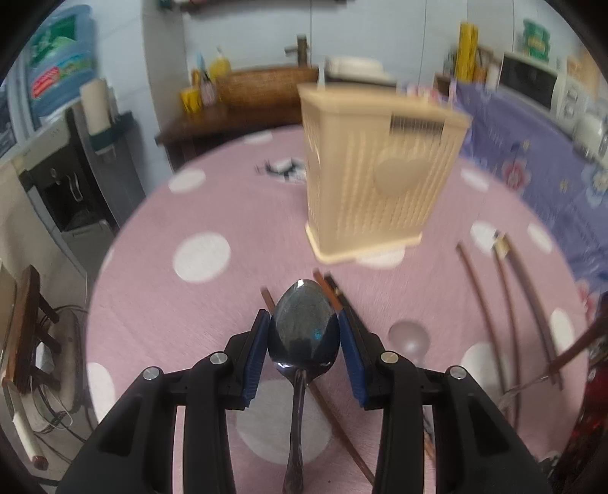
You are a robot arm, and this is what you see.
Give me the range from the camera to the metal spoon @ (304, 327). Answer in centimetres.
approximately 10.9 cm

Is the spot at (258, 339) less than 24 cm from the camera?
yep

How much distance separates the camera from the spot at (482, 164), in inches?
approximately 28.0 in

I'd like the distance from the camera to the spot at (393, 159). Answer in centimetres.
approximately 15.8 cm

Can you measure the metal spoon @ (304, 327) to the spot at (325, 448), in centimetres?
approximately 10.7 cm

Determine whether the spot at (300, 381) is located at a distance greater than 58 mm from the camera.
yep

